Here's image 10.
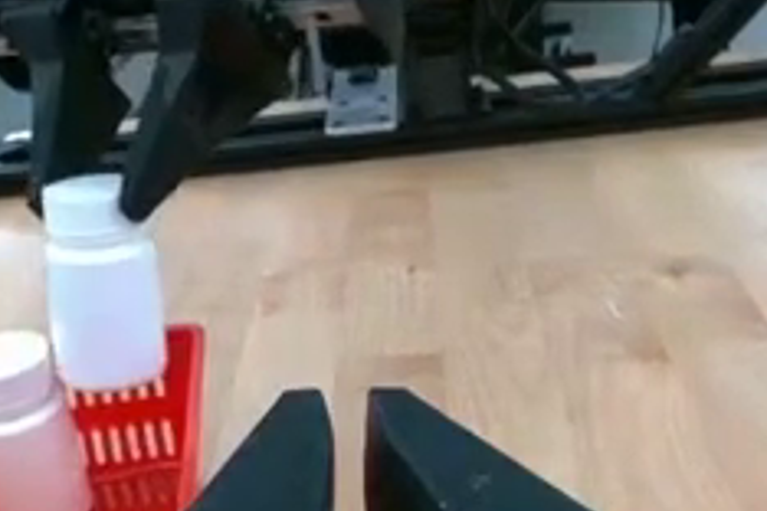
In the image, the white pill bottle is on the left.
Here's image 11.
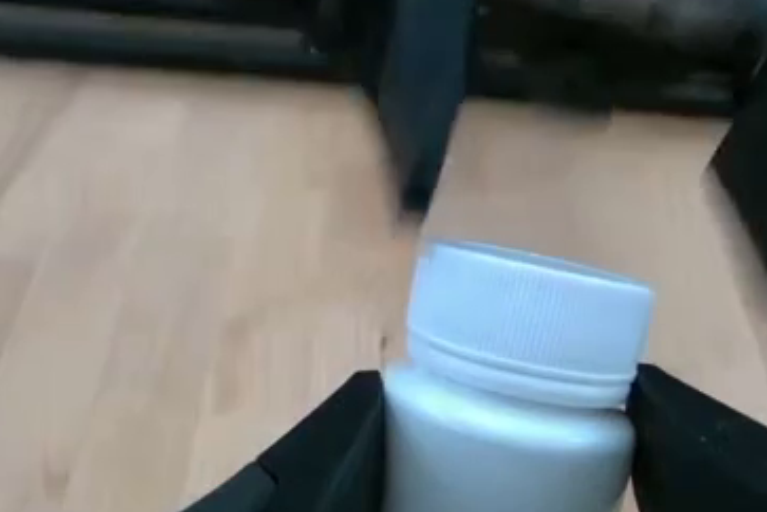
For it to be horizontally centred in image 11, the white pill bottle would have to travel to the left.
